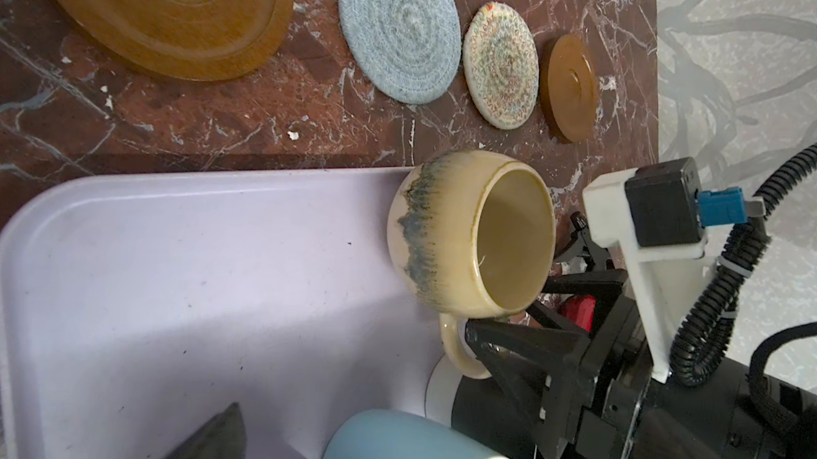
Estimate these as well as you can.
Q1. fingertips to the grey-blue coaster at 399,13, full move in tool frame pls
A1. 0.025 m left, then 0.067 m up, then 0.253 m forward

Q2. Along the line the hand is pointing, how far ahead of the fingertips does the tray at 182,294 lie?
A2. approximately 0.101 m

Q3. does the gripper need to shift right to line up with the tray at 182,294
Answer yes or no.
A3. no

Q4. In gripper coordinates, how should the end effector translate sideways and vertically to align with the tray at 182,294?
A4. 0.124 m left, then 0.041 m down

